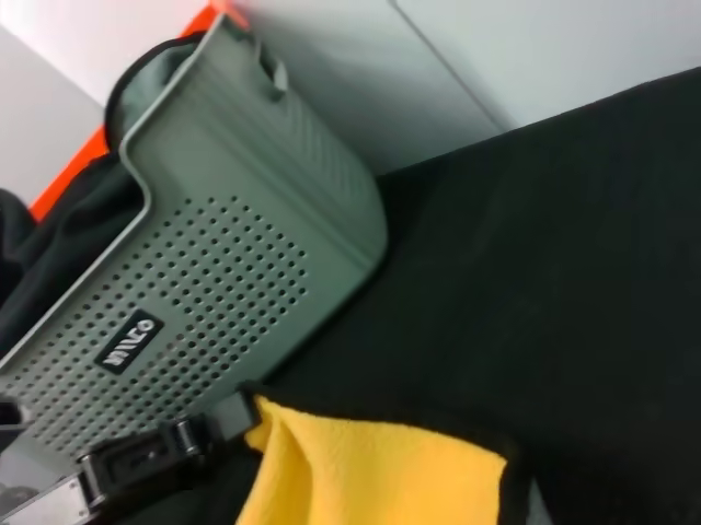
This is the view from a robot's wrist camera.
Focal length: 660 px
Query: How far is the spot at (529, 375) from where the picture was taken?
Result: I'd estimate 32.0 cm.
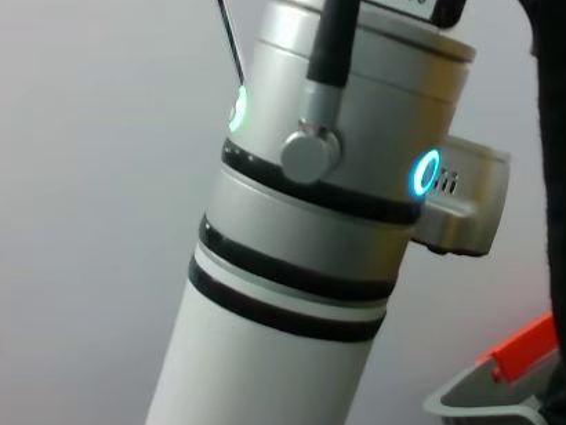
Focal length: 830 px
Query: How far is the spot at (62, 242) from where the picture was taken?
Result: I'd estimate 64.1 cm.
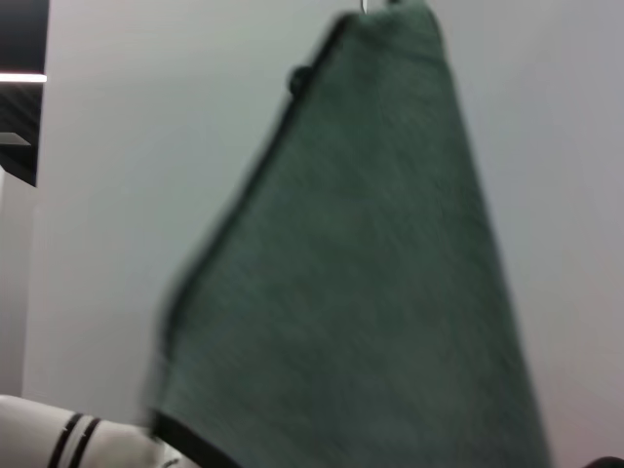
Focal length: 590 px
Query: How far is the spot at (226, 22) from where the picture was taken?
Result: I'd estimate 75.8 cm.
